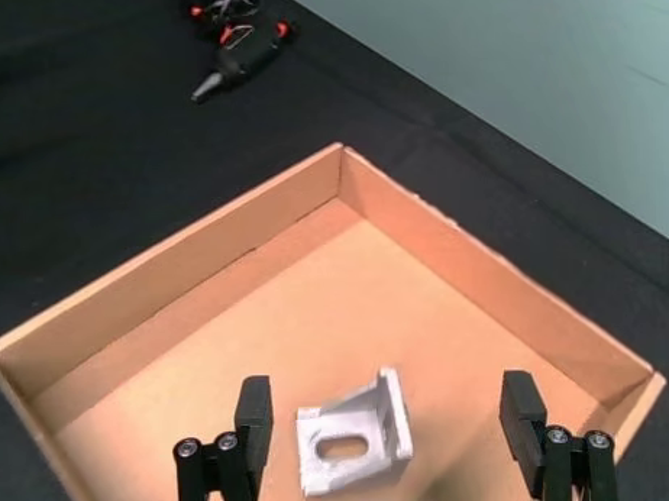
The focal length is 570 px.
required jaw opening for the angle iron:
3 centimetres
